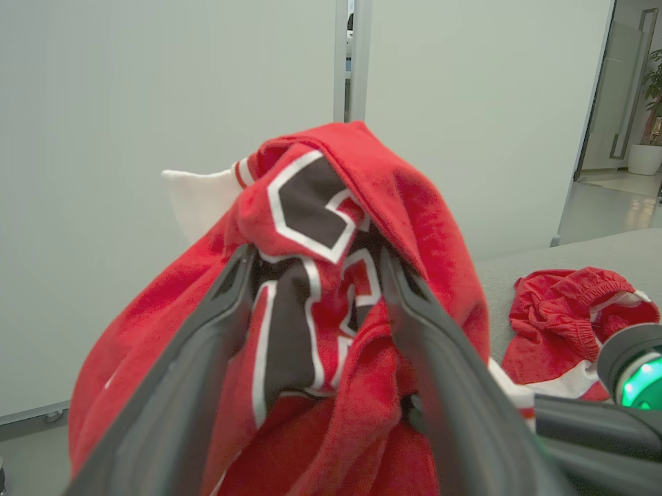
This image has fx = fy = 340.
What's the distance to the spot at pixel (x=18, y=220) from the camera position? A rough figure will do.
58 cm
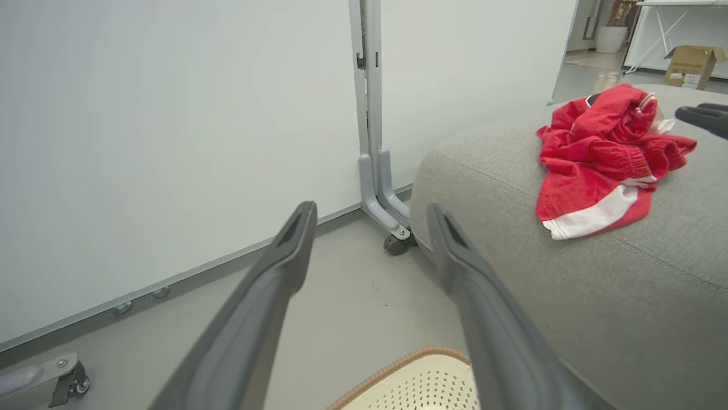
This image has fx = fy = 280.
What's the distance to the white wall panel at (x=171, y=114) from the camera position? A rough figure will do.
55 cm
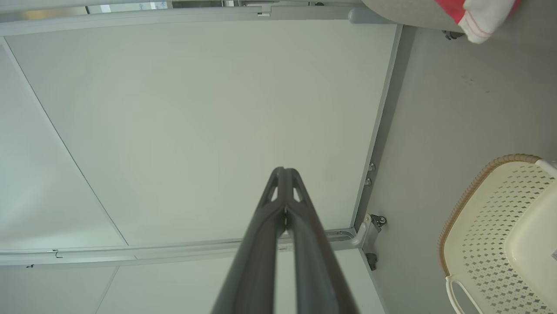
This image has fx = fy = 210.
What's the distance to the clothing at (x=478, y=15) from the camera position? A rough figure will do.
17 cm
